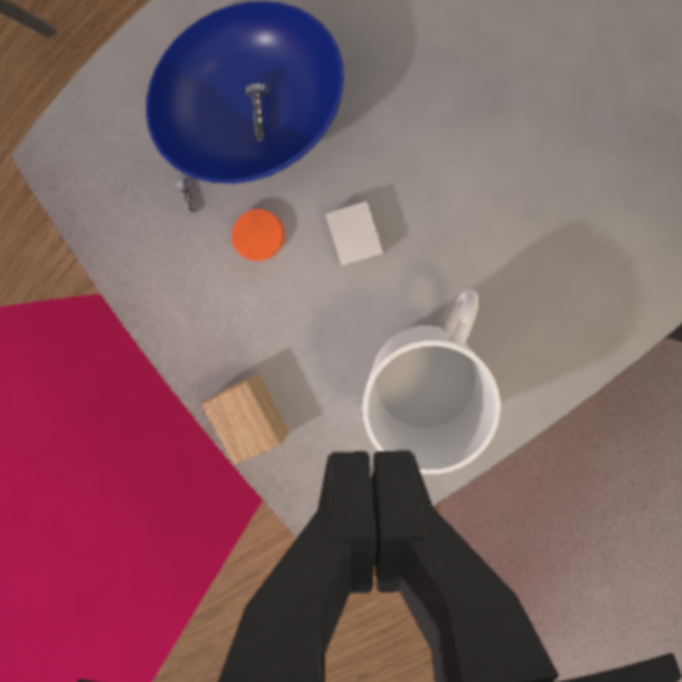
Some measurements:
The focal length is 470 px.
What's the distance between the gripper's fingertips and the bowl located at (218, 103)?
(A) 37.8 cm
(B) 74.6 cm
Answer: (A)
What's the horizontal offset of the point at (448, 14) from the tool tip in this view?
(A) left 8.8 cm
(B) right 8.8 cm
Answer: (B)
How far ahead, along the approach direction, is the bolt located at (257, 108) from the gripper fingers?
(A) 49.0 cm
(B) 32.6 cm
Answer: (B)
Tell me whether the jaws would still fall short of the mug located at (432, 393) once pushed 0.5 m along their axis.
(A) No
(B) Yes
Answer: (A)
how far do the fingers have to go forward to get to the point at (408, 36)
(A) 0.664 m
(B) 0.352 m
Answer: (B)
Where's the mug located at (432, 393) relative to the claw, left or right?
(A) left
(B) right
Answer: (B)
